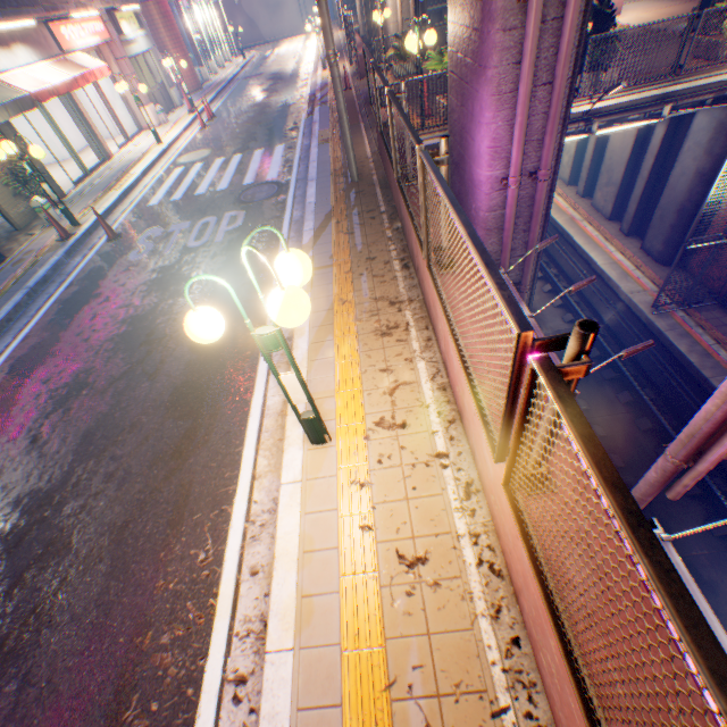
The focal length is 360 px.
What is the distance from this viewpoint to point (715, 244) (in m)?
10.7

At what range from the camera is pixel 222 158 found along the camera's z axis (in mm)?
13031

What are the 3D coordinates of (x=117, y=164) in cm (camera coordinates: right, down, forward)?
(-969, -786, 1433)

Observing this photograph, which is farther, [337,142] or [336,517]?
[337,142]

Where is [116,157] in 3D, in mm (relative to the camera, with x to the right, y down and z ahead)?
(-10312, -8605, 15172)

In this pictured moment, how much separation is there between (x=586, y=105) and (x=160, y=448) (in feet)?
41.4

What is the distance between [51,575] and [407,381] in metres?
4.29

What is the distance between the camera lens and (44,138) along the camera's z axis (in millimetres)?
15664

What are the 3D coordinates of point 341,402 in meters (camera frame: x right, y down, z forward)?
(-0.26, 0.47, 4.34)

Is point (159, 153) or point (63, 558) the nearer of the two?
point (63, 558)

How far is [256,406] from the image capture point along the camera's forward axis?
4.83 metres

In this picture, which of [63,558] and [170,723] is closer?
[170,723]

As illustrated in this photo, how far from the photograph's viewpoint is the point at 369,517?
11.0 ft

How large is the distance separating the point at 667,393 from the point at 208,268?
13.7m

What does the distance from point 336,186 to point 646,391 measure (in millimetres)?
11357

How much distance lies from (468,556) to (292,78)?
1066 inches

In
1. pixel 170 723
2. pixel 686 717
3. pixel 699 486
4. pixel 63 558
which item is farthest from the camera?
pixel 699 486

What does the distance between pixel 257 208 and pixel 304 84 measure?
607 inches

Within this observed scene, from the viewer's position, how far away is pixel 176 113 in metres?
19.8

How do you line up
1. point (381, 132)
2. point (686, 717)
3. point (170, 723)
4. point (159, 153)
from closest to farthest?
point (686, 717)
point (170, 723)
point (381, 132)
point (159, 153)

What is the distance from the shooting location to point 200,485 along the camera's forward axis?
13.7ft

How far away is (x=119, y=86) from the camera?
1362 cm

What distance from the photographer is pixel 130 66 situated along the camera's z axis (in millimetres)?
16312
